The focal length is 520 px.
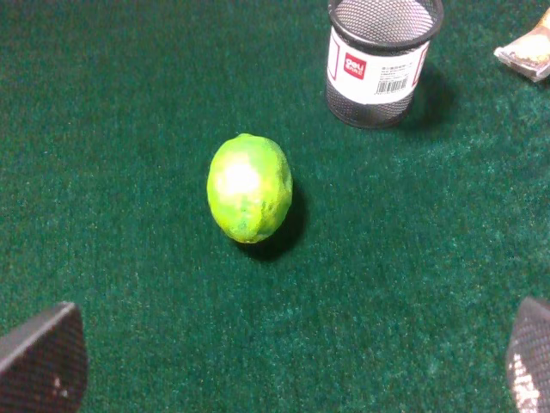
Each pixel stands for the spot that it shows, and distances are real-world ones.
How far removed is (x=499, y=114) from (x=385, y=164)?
12.1cm

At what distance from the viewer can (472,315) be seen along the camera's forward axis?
37.5cm

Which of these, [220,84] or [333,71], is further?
[220,84]

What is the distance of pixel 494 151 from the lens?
17.87 inches

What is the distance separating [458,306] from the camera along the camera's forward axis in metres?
0.378

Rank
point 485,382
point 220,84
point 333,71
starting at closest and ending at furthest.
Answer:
point 485,382
point 333,71
point 220,84

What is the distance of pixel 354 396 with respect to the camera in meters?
0.343

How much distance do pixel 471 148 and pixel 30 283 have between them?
37.2cm

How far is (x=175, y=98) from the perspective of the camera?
0.486 meters

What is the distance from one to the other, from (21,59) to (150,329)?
0.317 m

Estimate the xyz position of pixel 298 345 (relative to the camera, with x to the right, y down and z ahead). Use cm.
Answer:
(1.7, 9.7, 36.1)

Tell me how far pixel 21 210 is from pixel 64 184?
38 millimetres

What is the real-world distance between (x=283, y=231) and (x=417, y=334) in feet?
0.403

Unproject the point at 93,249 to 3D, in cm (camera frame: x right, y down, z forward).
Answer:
(-13.8, 3.5, 40.2)

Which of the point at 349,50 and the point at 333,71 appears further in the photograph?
the point at 333,71

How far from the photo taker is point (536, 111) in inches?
18.76

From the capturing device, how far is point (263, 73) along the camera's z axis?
0.502 m

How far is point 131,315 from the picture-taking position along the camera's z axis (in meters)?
0.374

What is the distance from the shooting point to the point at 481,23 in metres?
0.542

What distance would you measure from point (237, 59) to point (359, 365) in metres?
0.310

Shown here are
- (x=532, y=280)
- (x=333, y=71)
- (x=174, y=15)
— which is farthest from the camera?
(x=174, y=15)

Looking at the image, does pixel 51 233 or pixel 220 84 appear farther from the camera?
pixel 220 84

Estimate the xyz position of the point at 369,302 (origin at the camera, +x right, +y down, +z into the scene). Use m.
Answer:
(0.069, 0.071, 0.379)
